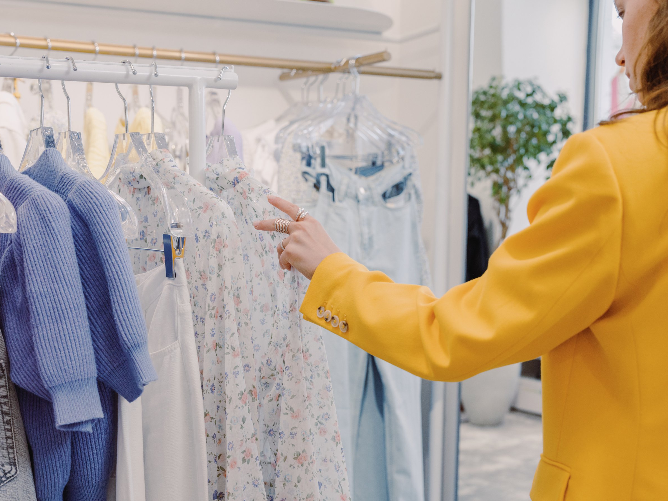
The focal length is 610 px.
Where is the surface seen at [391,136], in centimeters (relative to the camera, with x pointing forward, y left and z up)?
(180, -17, 34)

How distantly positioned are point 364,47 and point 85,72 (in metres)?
1.41

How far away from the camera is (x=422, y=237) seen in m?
2.13

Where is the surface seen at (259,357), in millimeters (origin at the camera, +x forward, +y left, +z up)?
(1020, 123, -178)

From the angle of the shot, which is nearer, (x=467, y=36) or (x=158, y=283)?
(x=158, y=283)

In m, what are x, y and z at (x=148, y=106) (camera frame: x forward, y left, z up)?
(1.83, 0.55, 0.43)

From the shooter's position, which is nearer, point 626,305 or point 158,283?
point 626,305

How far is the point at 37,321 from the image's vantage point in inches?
28.2

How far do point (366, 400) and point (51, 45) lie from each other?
1.15m

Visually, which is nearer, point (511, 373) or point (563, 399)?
point (563, 399)

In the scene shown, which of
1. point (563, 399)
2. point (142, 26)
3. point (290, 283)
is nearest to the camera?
point (563, 399)

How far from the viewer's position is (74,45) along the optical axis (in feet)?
4.13

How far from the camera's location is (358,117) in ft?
5.93

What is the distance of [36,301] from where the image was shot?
2.36 ft

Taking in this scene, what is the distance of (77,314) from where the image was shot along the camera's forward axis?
29.0 inches

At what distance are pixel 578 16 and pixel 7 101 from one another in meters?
1.61

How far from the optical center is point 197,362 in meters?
0.89

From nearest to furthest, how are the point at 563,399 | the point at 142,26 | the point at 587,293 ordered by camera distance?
the point at 587,293
the point at 563,399
the point at 142,26

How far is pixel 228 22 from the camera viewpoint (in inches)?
76.6

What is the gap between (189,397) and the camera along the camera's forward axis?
0.89m

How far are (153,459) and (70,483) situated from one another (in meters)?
0.12

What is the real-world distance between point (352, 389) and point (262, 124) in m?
0.83

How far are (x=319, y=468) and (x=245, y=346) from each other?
0.74ft
